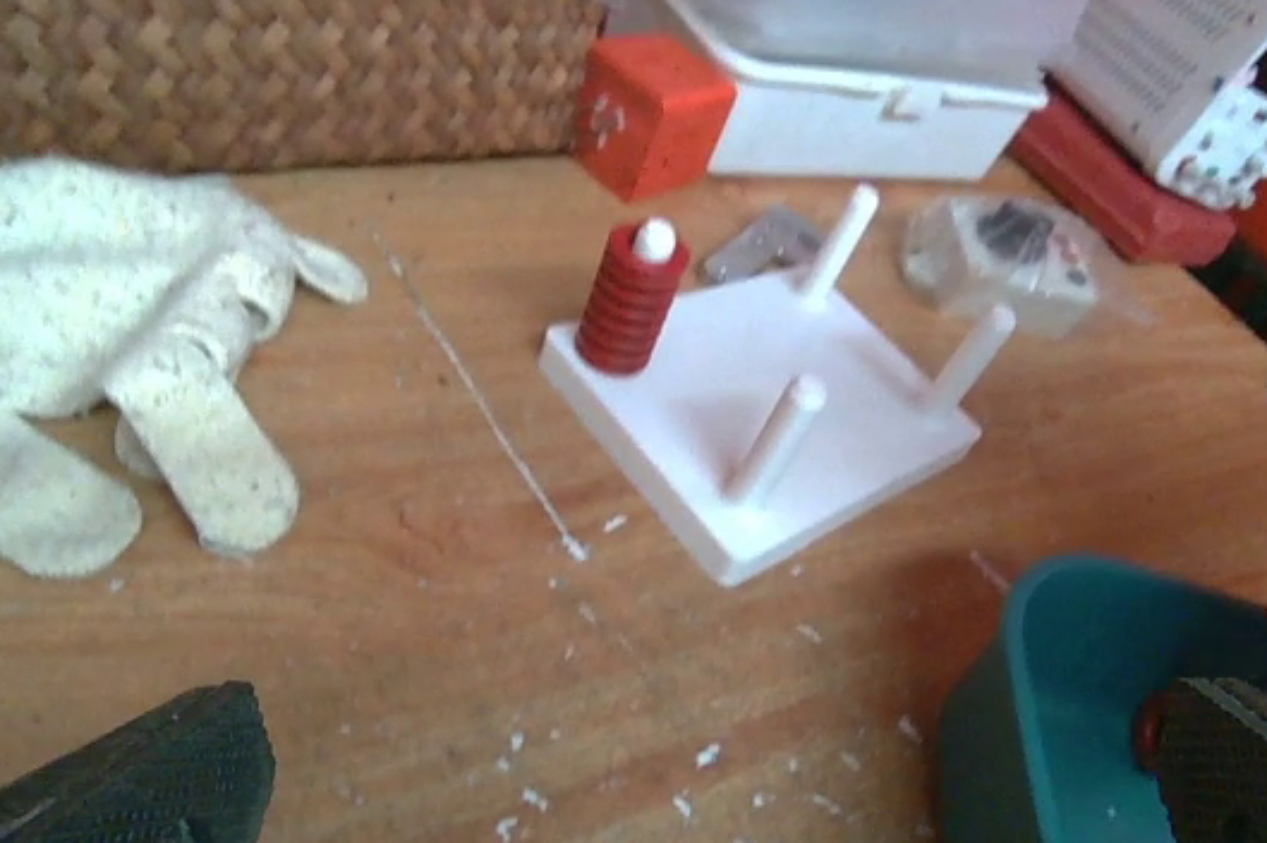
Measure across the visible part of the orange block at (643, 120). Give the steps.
True span ≈ 8.4 cm
Edge pixels: (616, 191), (676, 40)
Span in pixels = √((676 - 616)² + (191 - 40)²) = 162 px
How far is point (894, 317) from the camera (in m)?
0.486
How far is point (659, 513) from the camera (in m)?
0.332
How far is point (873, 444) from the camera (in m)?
0.380
